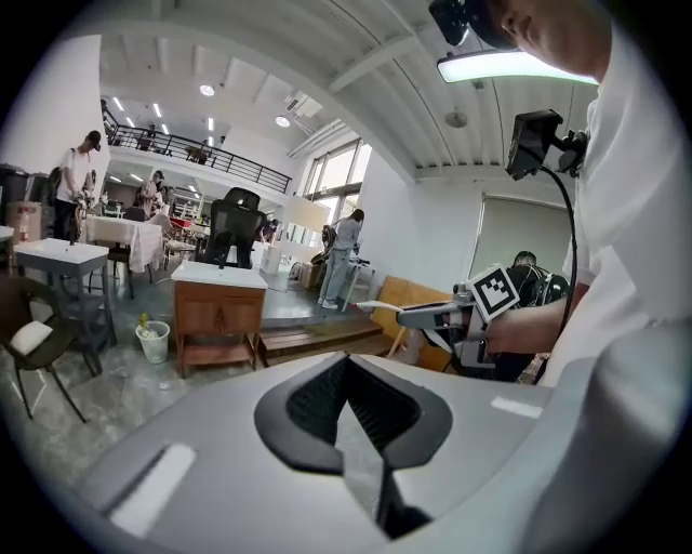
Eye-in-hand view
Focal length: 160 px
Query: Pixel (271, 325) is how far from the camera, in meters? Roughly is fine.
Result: Somewhere near 1.68 m.
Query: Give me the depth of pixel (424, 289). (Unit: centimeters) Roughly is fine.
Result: Around 238 cm.
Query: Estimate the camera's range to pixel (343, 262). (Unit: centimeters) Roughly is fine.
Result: The camera is 244 cm from pixel (343, 262).
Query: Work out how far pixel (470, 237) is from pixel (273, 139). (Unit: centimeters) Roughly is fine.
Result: Close to 809 cm.
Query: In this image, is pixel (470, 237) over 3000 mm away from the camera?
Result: Nope.
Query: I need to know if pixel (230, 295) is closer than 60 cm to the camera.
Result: Nope.
